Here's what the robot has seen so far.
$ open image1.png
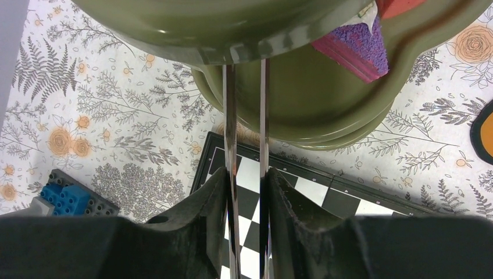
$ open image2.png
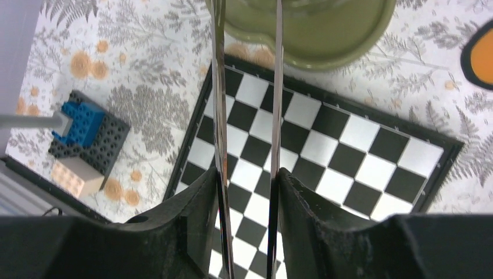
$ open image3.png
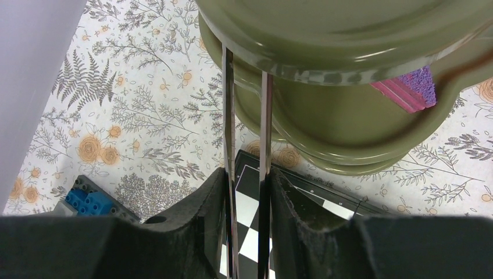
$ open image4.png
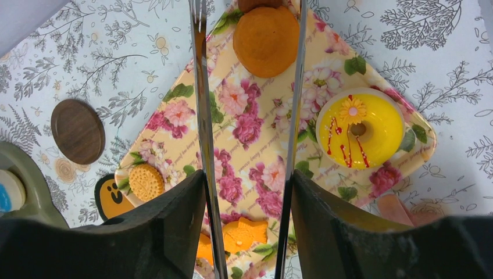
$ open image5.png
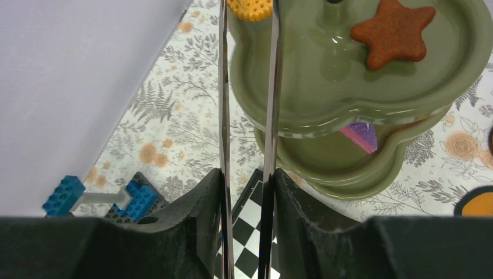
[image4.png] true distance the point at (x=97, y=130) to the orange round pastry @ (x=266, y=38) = 24.8 centimetres
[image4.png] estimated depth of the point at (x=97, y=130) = 32.0 centimetres
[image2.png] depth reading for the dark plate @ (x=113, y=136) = 40.7 centimetres
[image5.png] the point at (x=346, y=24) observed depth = 19.4 centimetres
